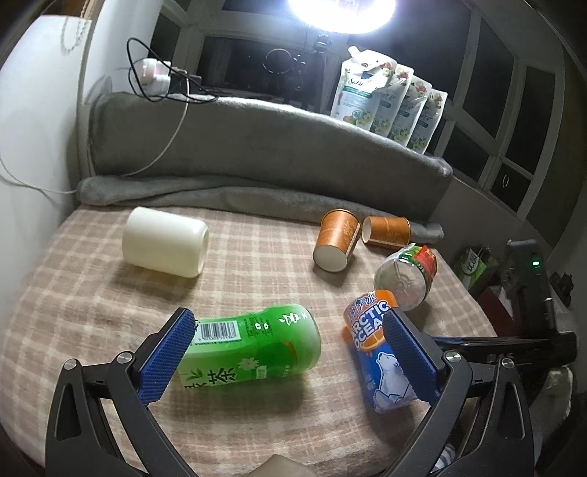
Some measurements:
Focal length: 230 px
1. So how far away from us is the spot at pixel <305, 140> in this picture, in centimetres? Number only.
38.1
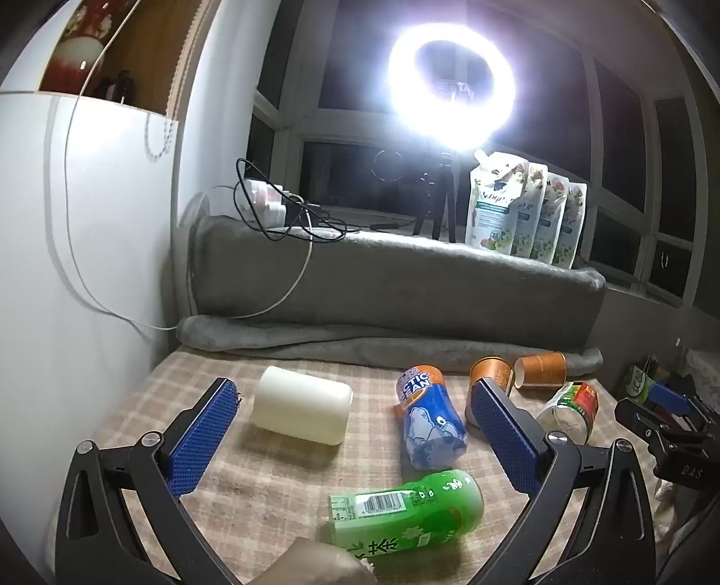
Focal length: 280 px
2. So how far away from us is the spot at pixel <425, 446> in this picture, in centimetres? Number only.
23.5
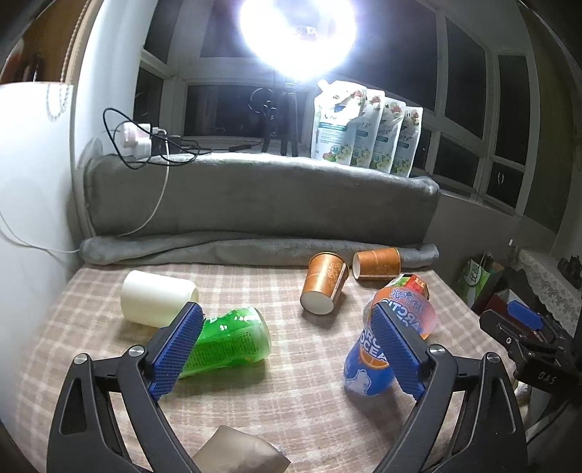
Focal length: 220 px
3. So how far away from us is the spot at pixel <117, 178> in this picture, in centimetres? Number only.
33.2
